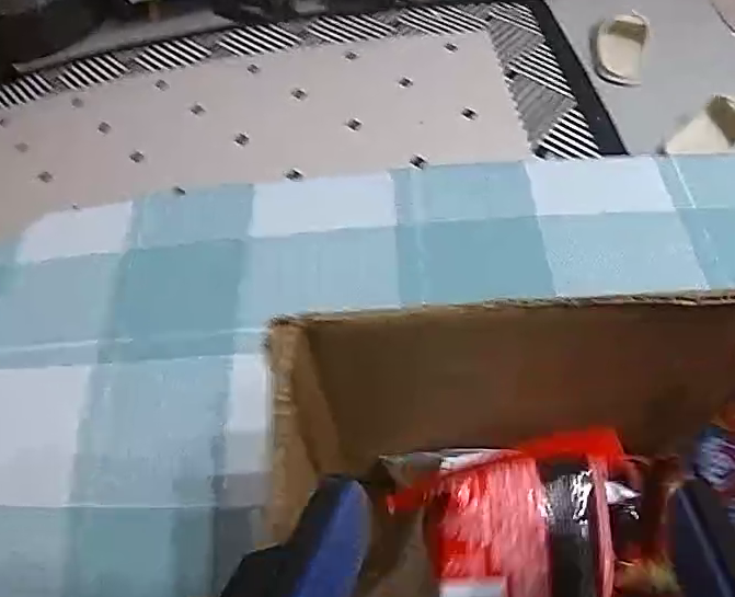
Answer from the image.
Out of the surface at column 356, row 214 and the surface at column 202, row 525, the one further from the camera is the surface at column 356, row 214.
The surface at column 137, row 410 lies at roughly 29.1 cm from the camera.
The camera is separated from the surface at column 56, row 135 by 124.6 cm.
